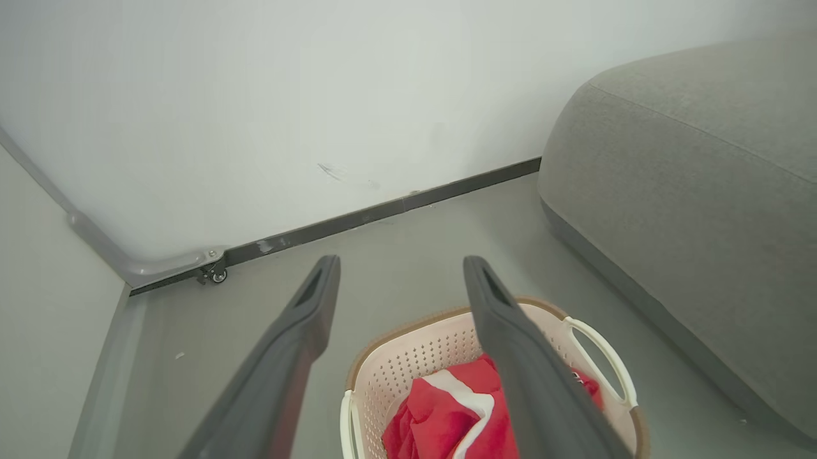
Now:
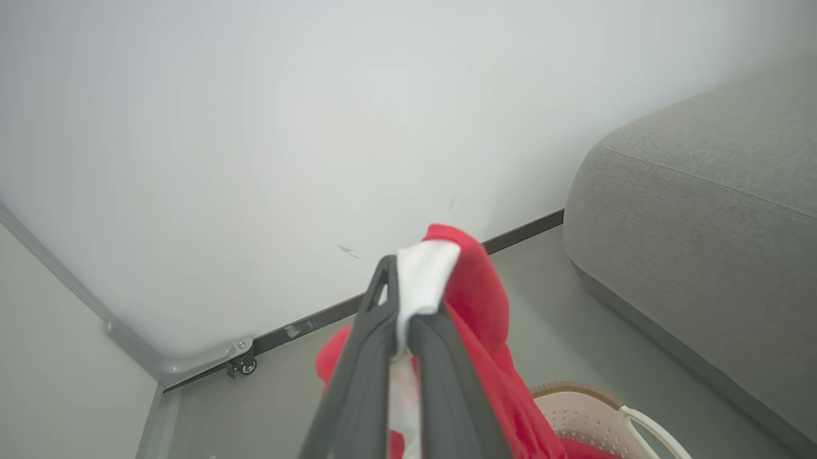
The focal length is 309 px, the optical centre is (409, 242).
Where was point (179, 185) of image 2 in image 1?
[150, 73]
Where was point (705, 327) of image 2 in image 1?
[651, 260]
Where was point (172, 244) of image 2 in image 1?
[141, 139]
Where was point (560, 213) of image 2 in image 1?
[538, 159]
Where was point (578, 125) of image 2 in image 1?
[571, 70]
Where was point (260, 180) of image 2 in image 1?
[238, 79]
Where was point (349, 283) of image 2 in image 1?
[325, 205]
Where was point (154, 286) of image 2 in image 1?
[121, 183]
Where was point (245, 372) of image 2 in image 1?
[215, 281]
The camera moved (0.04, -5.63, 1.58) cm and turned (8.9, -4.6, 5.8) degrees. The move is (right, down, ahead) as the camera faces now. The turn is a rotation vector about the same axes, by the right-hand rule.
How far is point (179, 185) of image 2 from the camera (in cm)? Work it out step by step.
Match in image 1: (150, 73)
Lens distortion: too large to triangulate
Depth by eye ≈ 54.0 cm
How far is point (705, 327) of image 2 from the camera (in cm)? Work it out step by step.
Match in image 1: (651, 260)
Lens distortion: too large to triangulate
Depth by eye ≈ 37.0 cm
